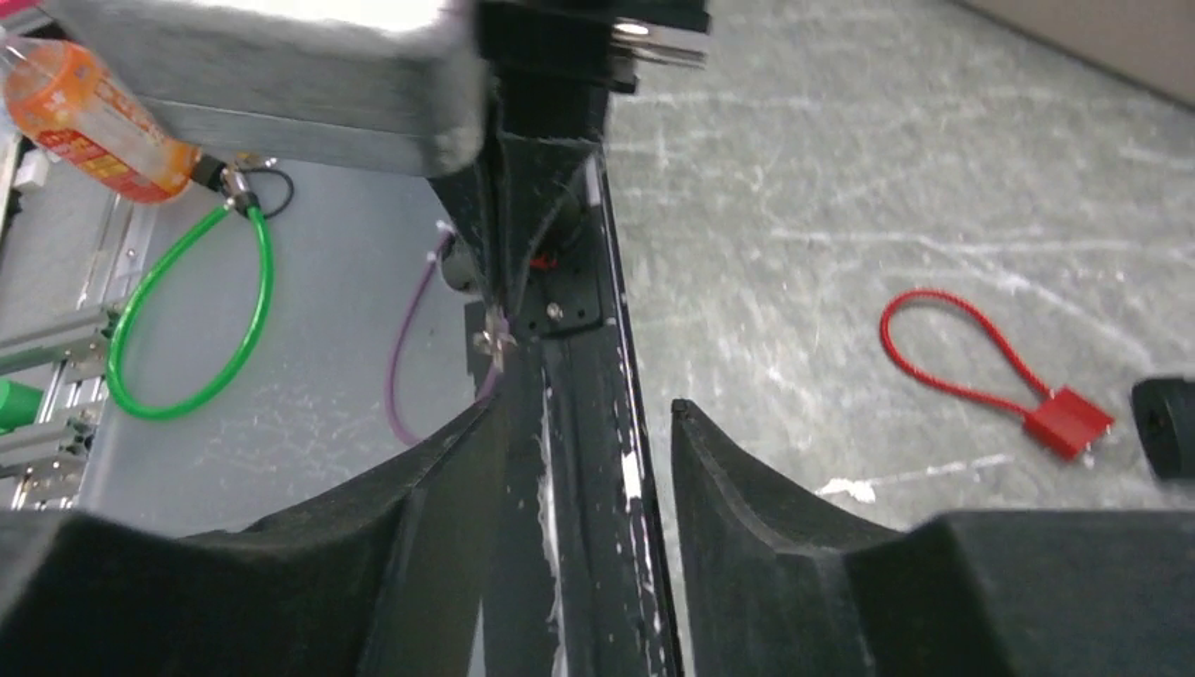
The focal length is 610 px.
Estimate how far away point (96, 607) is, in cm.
3.5
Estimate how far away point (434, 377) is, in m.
0.490
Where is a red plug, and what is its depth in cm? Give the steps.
Position in the image: (1068, 422)
Edges: (1049, 447), (1084, 398)
Size in pixels = √((1084 − 1049)² + (447 − 398)²) = 60 px
True size ≈ 3.6 cm
Depth = focal length × true size ÷ size in pixels = 610 × 3.6 ÷ 60 = 36.6 cm
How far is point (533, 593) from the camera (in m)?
0.398
